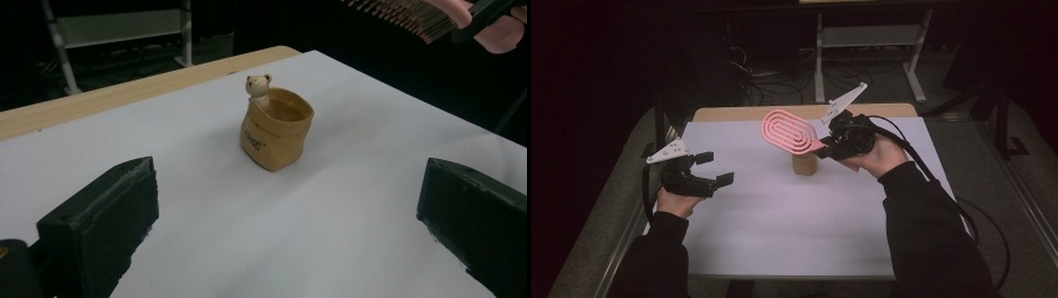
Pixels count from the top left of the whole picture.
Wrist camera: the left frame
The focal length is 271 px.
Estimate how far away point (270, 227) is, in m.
0.28
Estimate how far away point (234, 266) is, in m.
0.24
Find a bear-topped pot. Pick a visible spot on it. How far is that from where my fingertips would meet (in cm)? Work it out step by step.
Where the fingertips would meet: pixel (286, 166), depth ≈ 11.4 cm
Bear-topped pot: pixel (275, 127), depth ≈ 29.7 cm
Forward = object depth − fingertip depth = 29.7 − 11.4 = 18.3 cm
Right of the fingertips ≈ 0.3 cm
Down from the fingertips ≈ -3.1 cm
Straight-line distance = √(forward² + right² + down²) = √(18.3² + 0.3² + (-3.1)²) = 18.6 cm
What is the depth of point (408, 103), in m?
0.54
